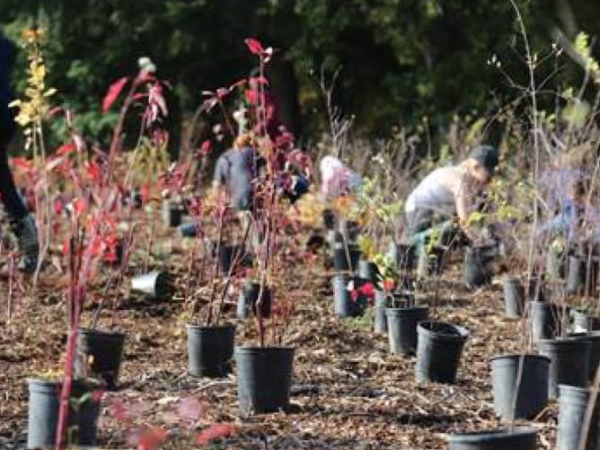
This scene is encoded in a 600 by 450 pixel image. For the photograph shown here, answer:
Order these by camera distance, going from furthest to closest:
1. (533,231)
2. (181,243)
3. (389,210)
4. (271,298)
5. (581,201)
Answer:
(181,243), (581,201), (389,210), (271,298), (533,231)

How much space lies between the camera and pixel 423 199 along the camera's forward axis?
1456 centimetres

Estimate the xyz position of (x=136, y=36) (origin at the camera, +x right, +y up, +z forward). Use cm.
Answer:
(-215, 247, 3039)

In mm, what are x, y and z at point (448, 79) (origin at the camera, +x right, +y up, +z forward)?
(1868, 1835, 29158)

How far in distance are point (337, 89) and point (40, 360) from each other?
23.4 m

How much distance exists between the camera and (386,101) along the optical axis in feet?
101

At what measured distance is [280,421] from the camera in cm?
719

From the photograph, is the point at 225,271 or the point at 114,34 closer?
the point at 225,271

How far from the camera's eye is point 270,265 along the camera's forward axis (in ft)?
29.7

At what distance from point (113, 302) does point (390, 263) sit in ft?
6.76

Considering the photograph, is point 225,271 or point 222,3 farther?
point 222,3

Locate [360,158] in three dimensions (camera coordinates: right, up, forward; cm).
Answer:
(52, 58, 1989)

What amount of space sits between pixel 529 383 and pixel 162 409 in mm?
1199

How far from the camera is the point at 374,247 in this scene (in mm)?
12198

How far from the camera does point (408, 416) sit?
7297 mm

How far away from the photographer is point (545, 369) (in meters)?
7.48

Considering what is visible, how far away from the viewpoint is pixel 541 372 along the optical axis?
7.43m

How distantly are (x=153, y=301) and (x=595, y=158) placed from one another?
2.44 meters

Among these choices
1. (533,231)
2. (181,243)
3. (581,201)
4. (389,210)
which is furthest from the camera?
(181,243)

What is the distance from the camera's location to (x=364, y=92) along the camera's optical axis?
32408mm

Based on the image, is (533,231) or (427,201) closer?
(533,231)

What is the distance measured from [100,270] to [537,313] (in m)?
4.44

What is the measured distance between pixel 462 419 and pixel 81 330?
1.58 meters
